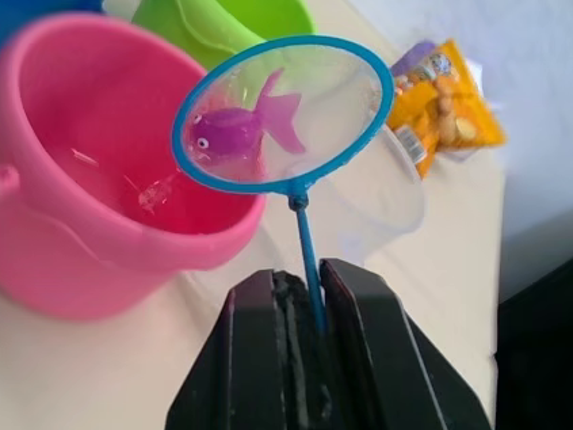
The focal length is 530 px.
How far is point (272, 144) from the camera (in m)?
0.181
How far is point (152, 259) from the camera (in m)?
0.187
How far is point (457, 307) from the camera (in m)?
0.460
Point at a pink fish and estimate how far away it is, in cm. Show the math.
Location: (222, 136)
Opposite edges: (191, 124), (296, 110)
Size in pixels = √((296 − 191)² + (124 − 110)²) = 106 px
True size ≈ 3.8 cm
Distance from the camera = focal length × true size / size in pixels = 530 × 3.8 / 106 = 19.0 cm
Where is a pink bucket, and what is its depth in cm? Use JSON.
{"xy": [87, 215], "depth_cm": 17.4}
